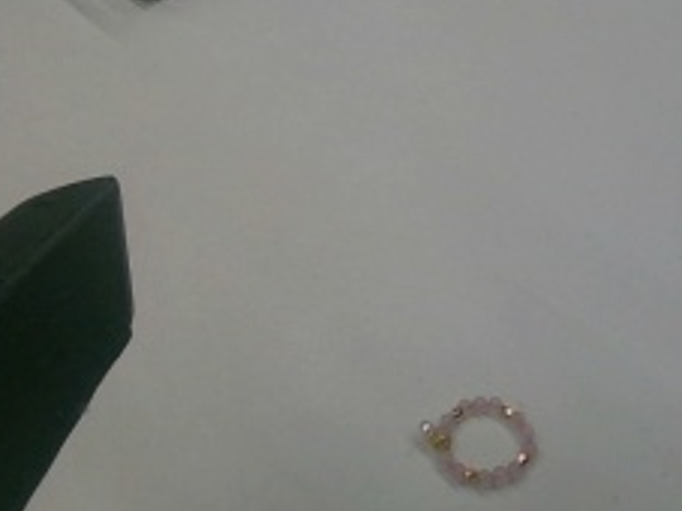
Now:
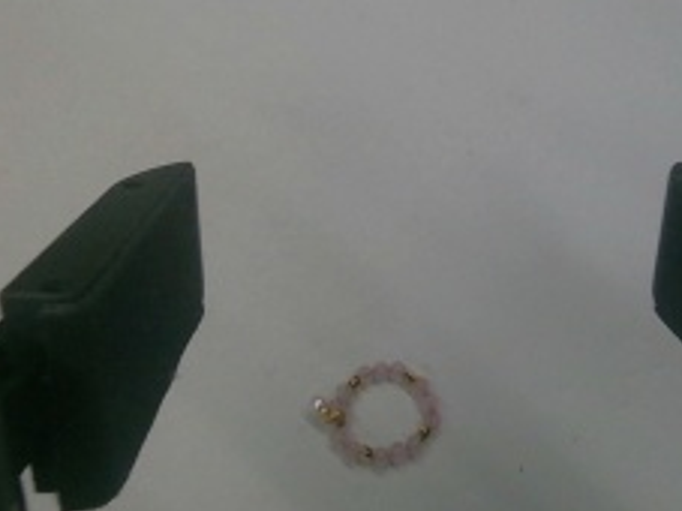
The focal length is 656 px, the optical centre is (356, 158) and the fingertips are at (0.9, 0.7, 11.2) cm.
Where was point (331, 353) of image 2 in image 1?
[433, 386]
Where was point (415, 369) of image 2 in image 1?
[511, 405]
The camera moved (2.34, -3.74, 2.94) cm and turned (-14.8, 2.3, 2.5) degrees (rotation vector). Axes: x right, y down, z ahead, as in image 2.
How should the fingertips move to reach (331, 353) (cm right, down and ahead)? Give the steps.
Same point in image 1: (433, 386)
Lens distortion: small
With the camera's turn undone = (433, 386) rotated by (14.8, -2.3, -2.5) degrees = (409, 205)
Disparity in y = 205 − 353 = -148 px
Pixels from centre = 205 − 158 = 47 px
Depth = (focal length × move down − pixels from centre × move ahead) ÷ disparity = (656 × (-3.74) − 47 × 2.94) ÷ (-148) = (-2453.44 − 138.18) ÷ (-148) = -2591.62 ÷ (-148) = 17.5 cm
Right of the camera = (x − centre x) × depth ÷ focal length = (331 − 356) × 17.5 ÷ 656 = -0.7 cm
Down from the camera = (y − centre y) × depth ÷ focal length = (353 − 158) × 17.5 ÷ 656 = 5.2 cm
From the fingertips = (right, down, depth) − fingertips = (-0.7, 5.2, 17.5) − (0.9, 0.7, 11.2) = (-1.6, 4.5, 6.3) cm
Would the fingertips close on that exact spot? no
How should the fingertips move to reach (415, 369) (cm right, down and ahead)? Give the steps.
Same point in image 1: (511, 405)
Lens distortion: small
With the camera's turn undone = (511, 405) rotated by (14.8, -2.3, -2.5) degrees = (482, 218)
Disparity in y = 218 − 369 = -151 px
Pixels from centre = 218 − 158 = 60 px
Depth = (focal length × move down − pixels from centre × move ahead) ÷ disparity = (656 × (-3.74) − 60 × 2.94) ÷ (-151) = (-2453.44 − 176.4) ÷ (-151) = -2629.84 ÷ (-151) = 17.4 cm
Right of the camera = (x − centre x) × depth ÷ focal length = (415 − 356) × 17.4 ÷ 656 = 1.6 cm
Down from the camera = (y − centre y) × depth ÷ focal length = (369 − 158) × 17.4 ÷ 656 = 5.6 cm
From the fingertips = (right, down, depth) − fingertips = (1.6, 5.6, 17.4) − (0.9, 0.7, 11.2) = (0.7, 4.9, 6.2) cm
Would the fingertips close on that exact spot? no
